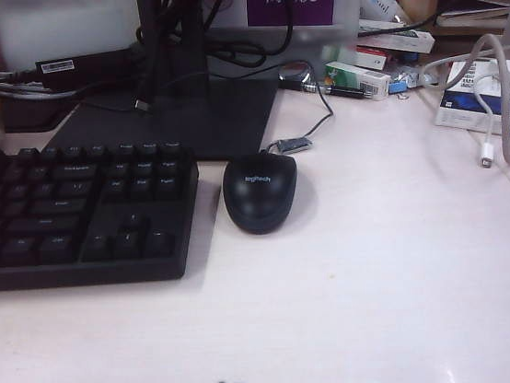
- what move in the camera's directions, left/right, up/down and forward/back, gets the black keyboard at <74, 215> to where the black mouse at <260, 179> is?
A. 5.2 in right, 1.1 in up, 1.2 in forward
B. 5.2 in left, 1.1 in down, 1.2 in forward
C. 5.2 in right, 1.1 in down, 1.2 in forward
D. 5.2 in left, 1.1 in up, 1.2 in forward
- A
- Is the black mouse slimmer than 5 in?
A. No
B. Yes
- B
